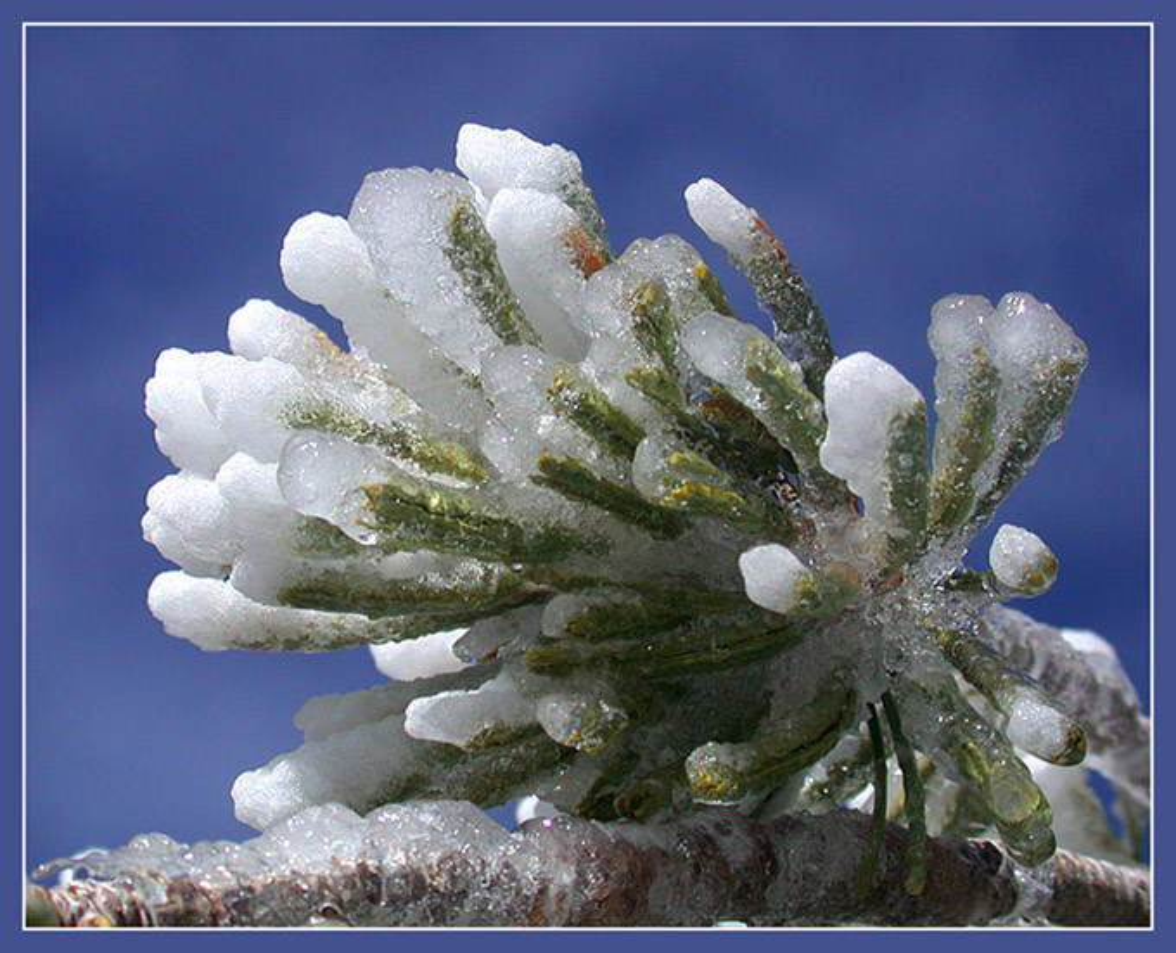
**Measure the width of the twig at [581, 881] from the image. A rough figure will do.**
The width across the twig at [581, 881] works out to 7 mm.

**Report the depth value at the twig at [581, 881]. A rough figure will do.**
Judging by eye, the twig at [581, 881] is 125 mm from the camera.

